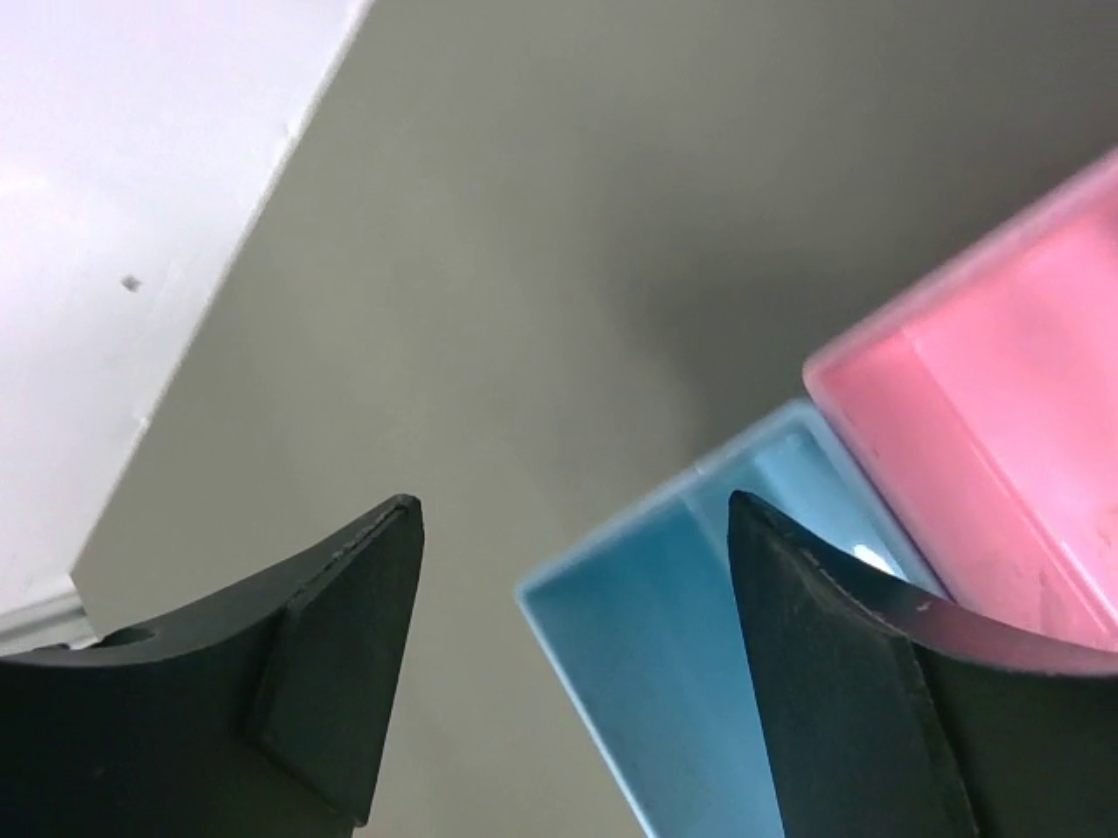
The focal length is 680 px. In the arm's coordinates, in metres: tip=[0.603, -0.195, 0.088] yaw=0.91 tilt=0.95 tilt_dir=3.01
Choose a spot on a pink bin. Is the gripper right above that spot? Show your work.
Pink bin: at (972, 393)
Spot straight below the gripper: (678, 474)
Error right in the image ≈ 0.071 m
Error up in the image ≈ 0.025 m
Image right, in the arm's axes = (cos(yaw), sin(yaw)) = (cos(0.91), sin(0.91)) = (0.614, 0.790)
Image up, in the arm's axes = (-sin(yaw), cos(yaw)) = (-0.790, 0.614)
Move = error right × image right + error up × image up = 0.071 × (0.614, 0.790) + 0.025 × (-0.790, 0.614) = (0.024, 0.071) m
Target = tip + move = (0.603, -0.195) + (0.024, 0.071) = (0.627, -0.124) m
Distance to move = √(0.024² + 0.071²) = 0.075 m
Lined up (within 0.02 m)? 0.075 ≥ 0.02, so no
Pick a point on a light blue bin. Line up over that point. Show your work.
Light blue bin: at (634, 615)
Spot straight below the gripper: (678, 474)
Error right in the image ≈ 0.010 m (measured in the arm's xy plane; from this camera angle, the point appears left of the landing spot)
Error up in the image ≈ -0.025 m
Image right, in the arm's axes = (cos(yaw), sin(yaw)) = (cos(0.91), sin(0.91)) = (0.614, 0.790)
Image up, in the arm's axes = (-sin(yaw), cos(yaw)) = (-0.790, 0.614)
Move = error right × image right + error up × image up = 0.010 × (0.614, 0.790) + (-0.025) × (-0.790, 0.614) = (0.026, -0.007) m
Target = tip + move = (0.603, -0.195) + (0.026, -0.007) = (0.629, -0.202) m
Distance to move = √(0.026² + (-0.007)²) = 0.027 m
Already lined up (within 0.02 m)? 0.027 ≥ 0.02, so no
